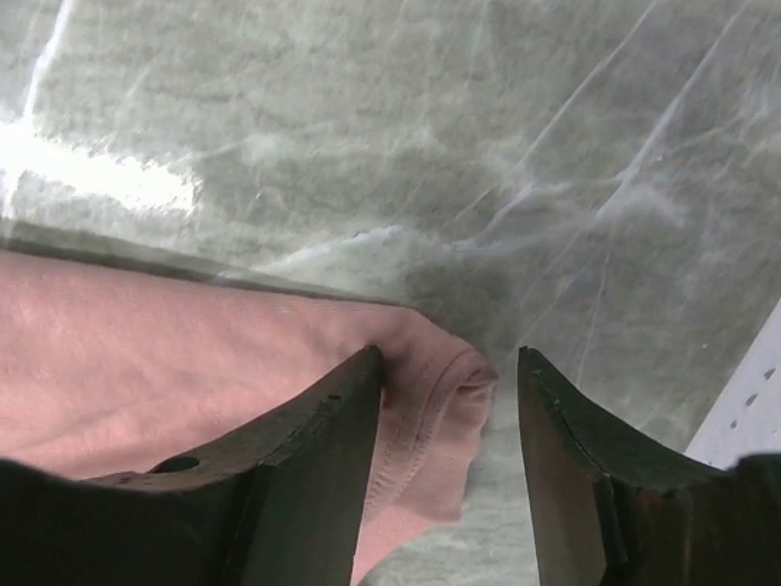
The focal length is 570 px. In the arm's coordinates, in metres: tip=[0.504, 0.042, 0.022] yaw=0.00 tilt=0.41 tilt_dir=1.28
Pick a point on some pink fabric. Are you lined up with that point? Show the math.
Pink fabric: pixel (126, 368)
Where the gripper would land: (446, 357)
Error right in the image ≈ -0.080 m
Error up in the image ≈ 0.005 m
Image right, in the arm's axes = (cos(yaw), sin(yaw)) = (cos(0.00), sin(0.00)) = (1.000, 0.000)
Image up, in the arm's axes = (-sin(yaw), cos(yaw)) = (0.000, 1.000)
Move = error right × image right + error up × image up = -0.080 × (1.000, 0.000) + 0.005 × (0.000, 1.000) = (-0.080, 0.005) m
Goal = tip + move = (0.504, 0.042) + (-0.080, 0.005) = (0.424, 0.047) m
Distance to move = √((-0.080)² + 0.005²) = 0.080 m
Lined up (within 0.02 m)? 0.080 ≥ 0.02, so no
